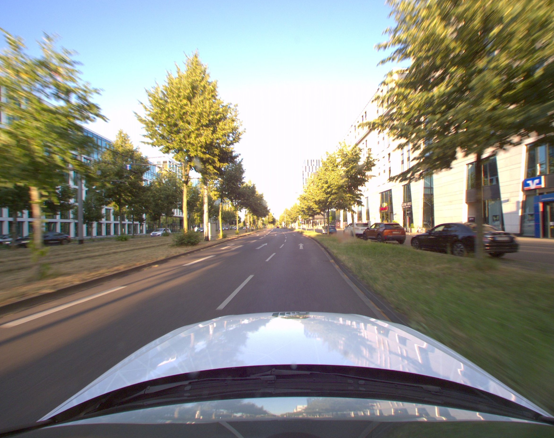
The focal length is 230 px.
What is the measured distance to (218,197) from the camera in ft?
84.6

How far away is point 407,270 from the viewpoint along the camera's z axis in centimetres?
655

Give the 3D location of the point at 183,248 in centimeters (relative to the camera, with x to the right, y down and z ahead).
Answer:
(-565, 178, 1420)

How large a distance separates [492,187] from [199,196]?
145 feet

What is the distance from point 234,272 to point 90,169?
5128mm

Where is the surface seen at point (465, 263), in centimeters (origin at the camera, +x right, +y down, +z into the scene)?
(539, 125, 623)

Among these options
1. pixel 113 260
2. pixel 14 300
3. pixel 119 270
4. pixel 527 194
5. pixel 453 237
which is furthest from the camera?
pixel 527 194

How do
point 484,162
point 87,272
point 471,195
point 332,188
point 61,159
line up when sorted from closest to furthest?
point 484,162 < point 61,159 < point 87,272 < point 332,188 < point 471,195

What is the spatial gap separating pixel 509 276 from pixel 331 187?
12.2m

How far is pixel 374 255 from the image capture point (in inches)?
386

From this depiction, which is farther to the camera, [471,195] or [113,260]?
[471,195]

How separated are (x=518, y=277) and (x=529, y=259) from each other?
4913 mm

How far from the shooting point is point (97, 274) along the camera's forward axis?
22.2 ft

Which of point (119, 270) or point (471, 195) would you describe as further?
point (471, 195)

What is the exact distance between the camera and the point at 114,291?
5.57 m

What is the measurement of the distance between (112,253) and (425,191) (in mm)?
33880

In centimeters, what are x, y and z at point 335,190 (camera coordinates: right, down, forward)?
(387, -181, 1487)

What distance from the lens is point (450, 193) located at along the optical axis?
23.9m

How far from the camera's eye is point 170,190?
34574 mm

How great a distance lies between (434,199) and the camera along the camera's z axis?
26201 mm

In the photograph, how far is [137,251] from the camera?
14146 mm

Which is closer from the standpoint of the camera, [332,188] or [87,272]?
[87,272]

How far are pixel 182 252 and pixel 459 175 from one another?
26511mm
